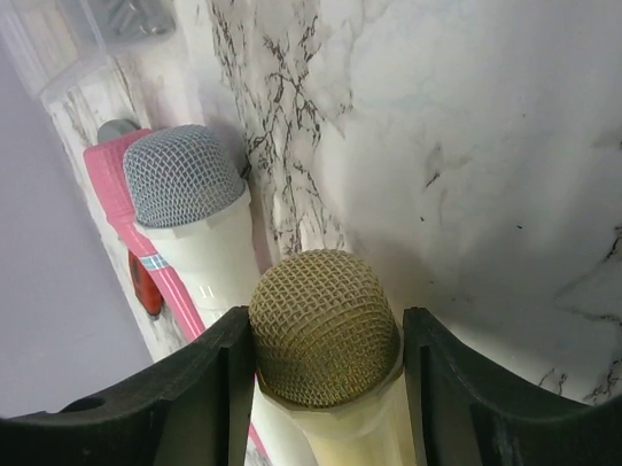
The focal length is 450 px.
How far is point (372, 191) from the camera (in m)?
0.15
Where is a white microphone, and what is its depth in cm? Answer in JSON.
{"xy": [189, 193], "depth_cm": 17.4}
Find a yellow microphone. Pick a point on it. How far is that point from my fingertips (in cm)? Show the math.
Where the fingertips would meet: at (333, 319), depth ≈ 14.9 cm
Yellow microphone: at (327, 336), depth ≈ 12.8 cm
Forward = object depth − fingertip depth = 12.8 − 14.9 = -2.1 cm
Right of the fingertips ≈ -0.1 cm
Down from the fingertips ≈ 0.2 cm
Straight-line distance = √(forward² + right² + down²) = √((-2.1)² + (-0.1)² + 0.2²) = 2.1 cm
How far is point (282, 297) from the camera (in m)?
0.13
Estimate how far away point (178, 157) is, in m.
0.17
